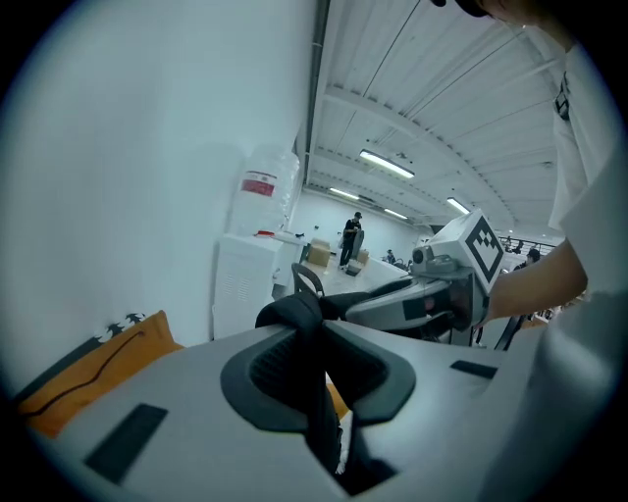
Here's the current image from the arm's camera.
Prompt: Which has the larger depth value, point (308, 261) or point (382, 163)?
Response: Point (308, 261).

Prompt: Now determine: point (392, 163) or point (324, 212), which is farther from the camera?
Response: Point (324, 212).

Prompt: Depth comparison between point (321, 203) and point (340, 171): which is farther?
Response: Point (321, 203).

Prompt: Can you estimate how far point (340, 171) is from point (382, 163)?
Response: 2.22 m.

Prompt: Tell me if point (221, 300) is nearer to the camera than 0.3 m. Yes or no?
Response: No.

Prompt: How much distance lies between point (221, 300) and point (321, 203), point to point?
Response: 5.76 m.

